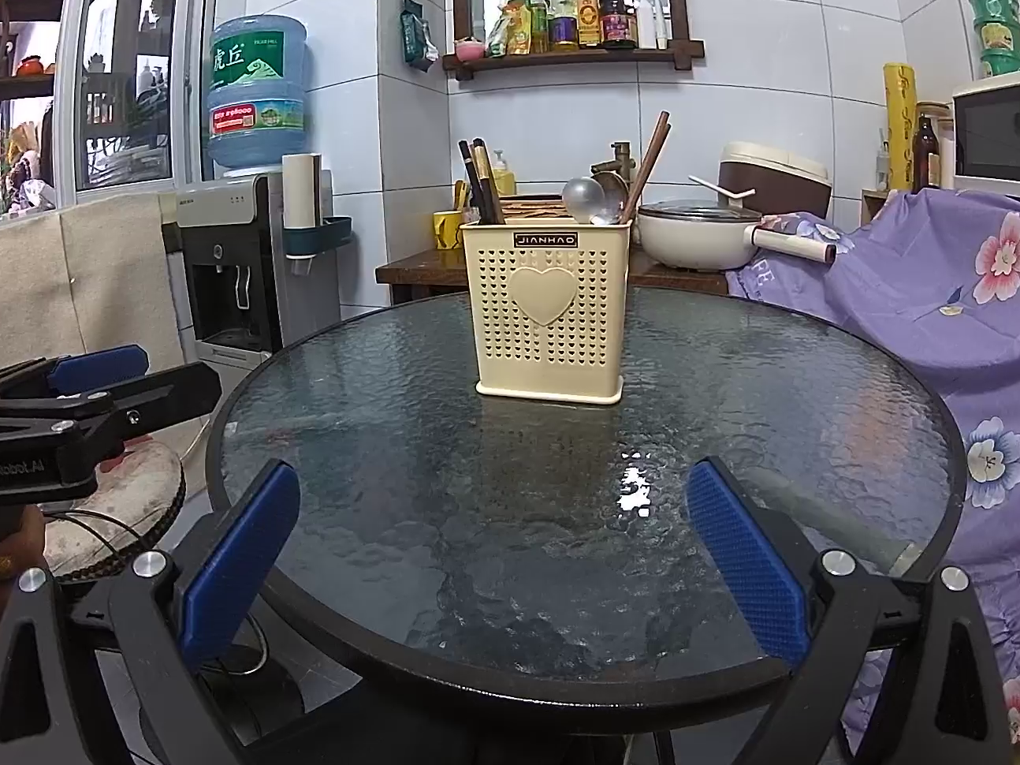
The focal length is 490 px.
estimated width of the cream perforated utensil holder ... 5.2 inches
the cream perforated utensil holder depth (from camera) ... 15.9 inches
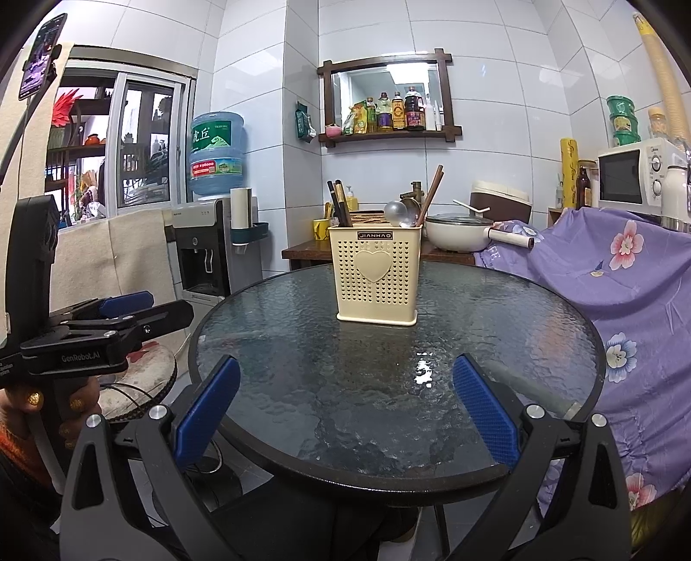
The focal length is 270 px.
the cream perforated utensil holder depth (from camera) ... 15.9 inches
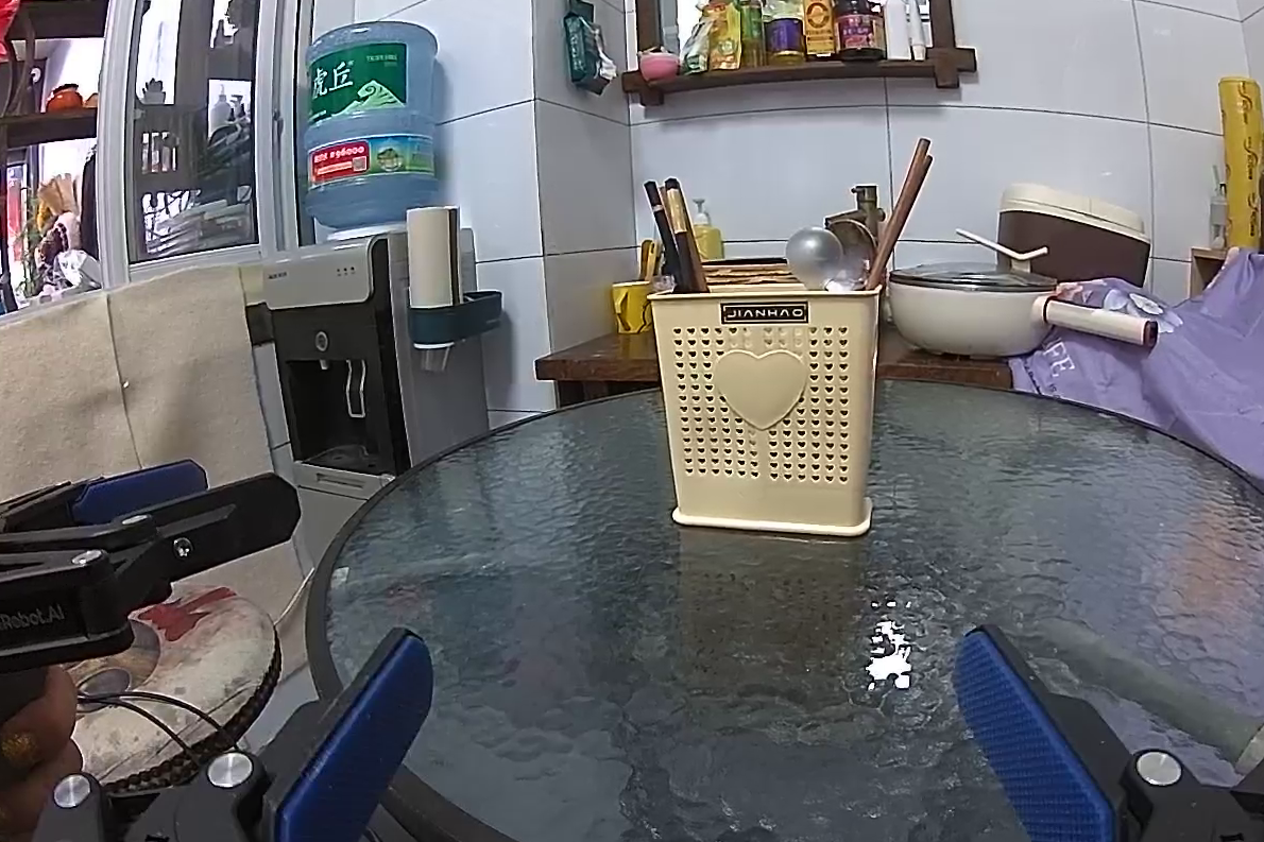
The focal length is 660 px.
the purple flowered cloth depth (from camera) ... 25.7 inches
